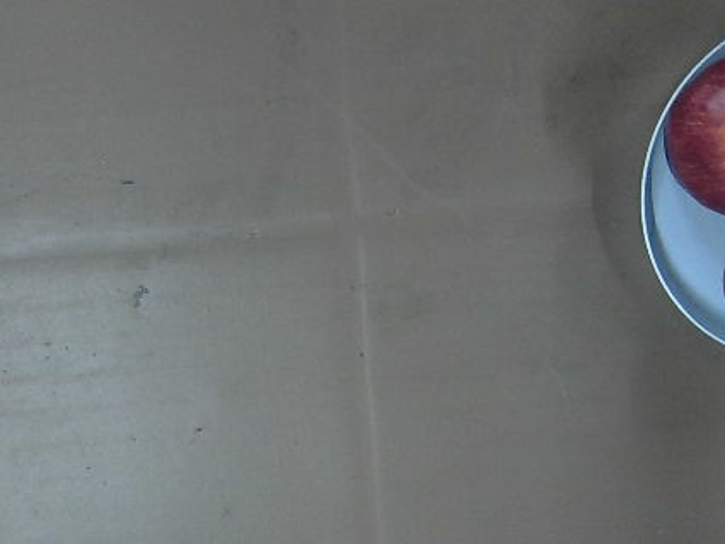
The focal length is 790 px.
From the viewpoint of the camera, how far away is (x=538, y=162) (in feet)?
1.399

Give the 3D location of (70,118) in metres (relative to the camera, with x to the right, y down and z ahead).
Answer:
(-0.153, -0.080, 0.411)

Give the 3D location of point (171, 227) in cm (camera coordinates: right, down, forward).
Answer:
(-10.2, -2.4, 42.2)

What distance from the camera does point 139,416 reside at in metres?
0.436

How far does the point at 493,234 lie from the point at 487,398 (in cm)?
9.2

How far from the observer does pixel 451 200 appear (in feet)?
1.402

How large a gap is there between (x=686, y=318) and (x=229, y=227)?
0.838ft

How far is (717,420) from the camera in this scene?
0.454m

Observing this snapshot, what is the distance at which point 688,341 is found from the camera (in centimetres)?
44.6

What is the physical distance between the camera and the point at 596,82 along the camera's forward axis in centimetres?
42.1

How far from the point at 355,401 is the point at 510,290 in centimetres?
10.5

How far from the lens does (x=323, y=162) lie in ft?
1.381

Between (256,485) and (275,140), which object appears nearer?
(275,140)

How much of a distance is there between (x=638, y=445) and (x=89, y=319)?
31.6 centimetres

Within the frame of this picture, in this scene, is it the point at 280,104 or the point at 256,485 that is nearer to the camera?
the point at 280,104

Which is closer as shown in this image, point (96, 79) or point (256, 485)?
point (96, 79)

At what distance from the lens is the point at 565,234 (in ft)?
1.422

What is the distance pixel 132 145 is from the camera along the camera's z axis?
1.359 ft

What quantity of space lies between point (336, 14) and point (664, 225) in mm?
204

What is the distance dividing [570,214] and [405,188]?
3.55 inches

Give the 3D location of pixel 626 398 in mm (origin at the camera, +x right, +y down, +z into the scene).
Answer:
(148, 71, 450)
